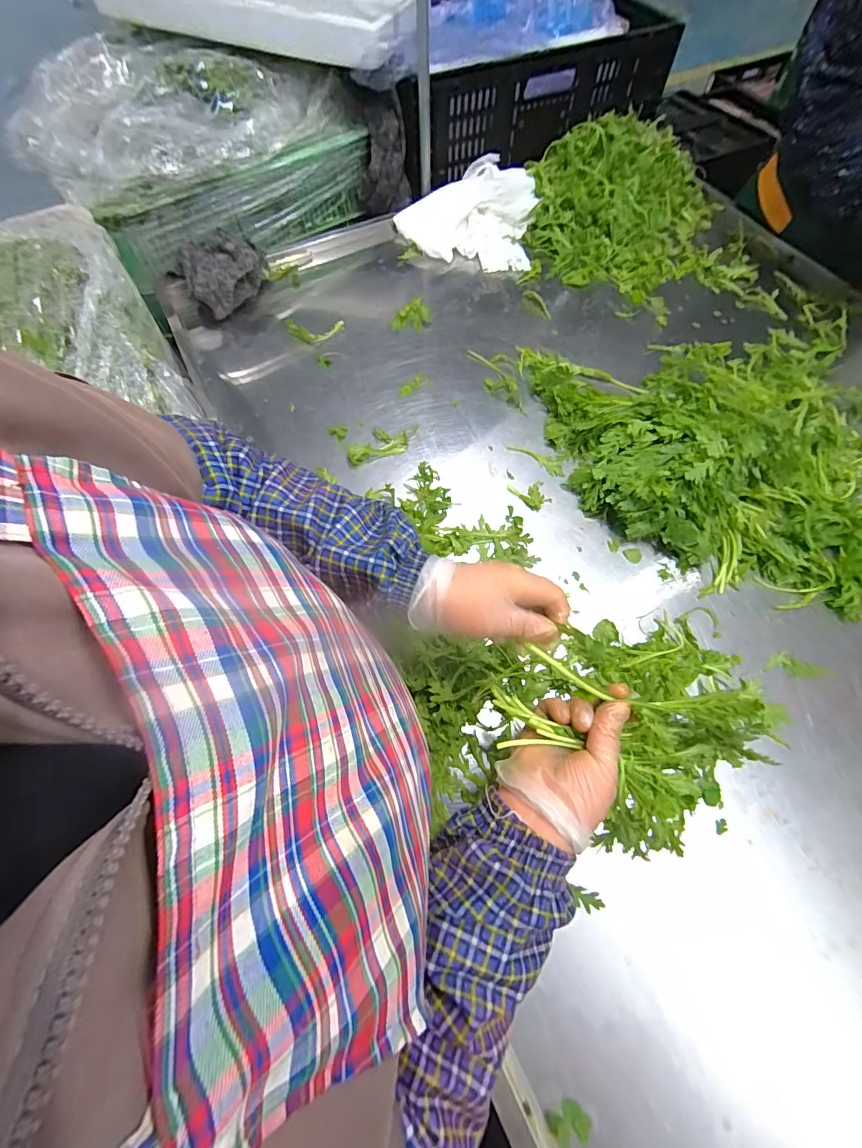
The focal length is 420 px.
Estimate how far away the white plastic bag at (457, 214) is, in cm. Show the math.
Endpoints: (393, 217), (531, 217)
True span ≈ 27.3 cm
Apparent span = 531 - 393 = 138 px
Distance = focal length * true span / apparent span = 420 * 27.3 / 138 = 83.1 cm
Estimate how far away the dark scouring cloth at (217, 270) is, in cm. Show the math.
Endpoints: (191, 241), (229, 317)
True span ≈ 15.0 cm
Apparent span = sqrt((229 - 191)^2 + (317 - 241)^2) = 85 px
Distance = focal length * true span / apparent span = 420 * 15.0 / 85 = 74.1 cm
